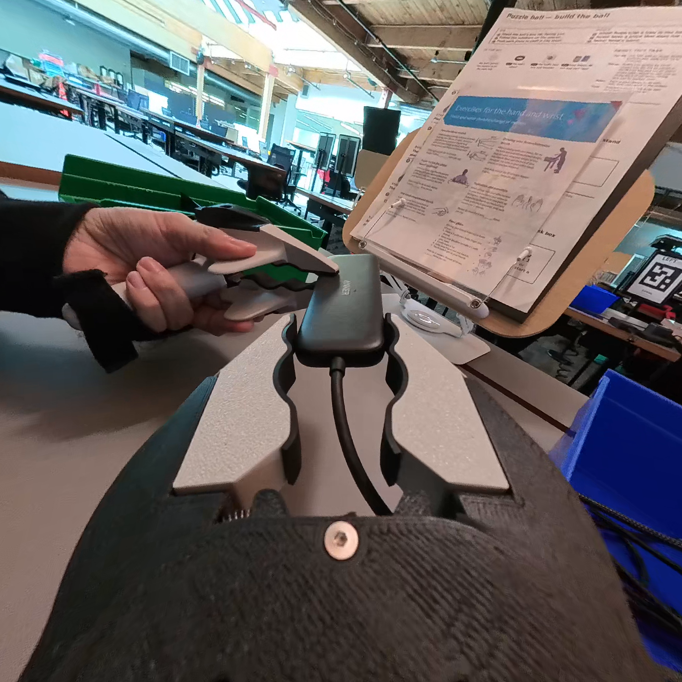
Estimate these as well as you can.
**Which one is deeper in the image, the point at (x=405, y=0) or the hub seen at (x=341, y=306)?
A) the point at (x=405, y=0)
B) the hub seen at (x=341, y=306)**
A) the point at (x=405, y=0)

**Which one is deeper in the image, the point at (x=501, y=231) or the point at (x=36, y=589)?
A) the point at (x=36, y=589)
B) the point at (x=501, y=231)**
B) the point at (x=501, y=231)

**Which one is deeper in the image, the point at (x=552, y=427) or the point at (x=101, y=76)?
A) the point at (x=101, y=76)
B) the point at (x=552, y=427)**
A) the point at (x=101, y=76)

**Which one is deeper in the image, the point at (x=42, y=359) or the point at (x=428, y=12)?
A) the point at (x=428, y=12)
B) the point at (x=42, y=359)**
A) the point at (x=428, y=12)

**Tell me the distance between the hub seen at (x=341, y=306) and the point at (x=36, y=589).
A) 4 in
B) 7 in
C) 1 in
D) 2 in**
B) 7 in

